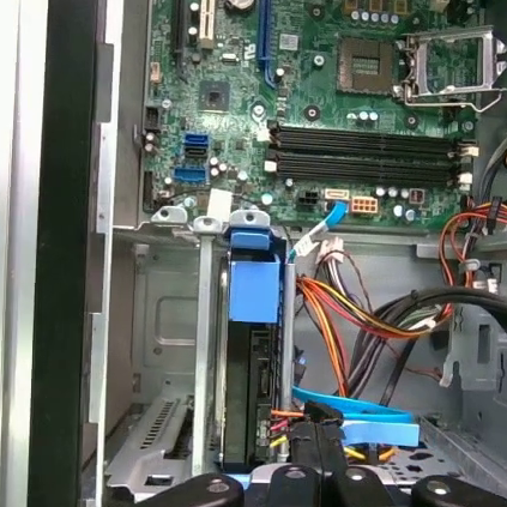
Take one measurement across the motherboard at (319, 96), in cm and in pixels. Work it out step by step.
True size ≈ 22.3 cm
Opposite edges: (146, 87), (453, 104)
Apparent size = sqrt((453 - 146)^2 + (104 - 87)^2) = 307 px
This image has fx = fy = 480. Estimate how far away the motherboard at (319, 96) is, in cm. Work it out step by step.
Depth = focal length * true size / apparent size = 480 * 22.3 / 307 = 34.9 cm
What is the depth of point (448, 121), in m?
0.356
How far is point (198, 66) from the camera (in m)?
0.342
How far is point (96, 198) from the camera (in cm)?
18.8
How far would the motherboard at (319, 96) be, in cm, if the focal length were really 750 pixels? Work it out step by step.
Depth = focal length * true size / apparent size = 750 * 22.3 / 307 = 54.5 cm
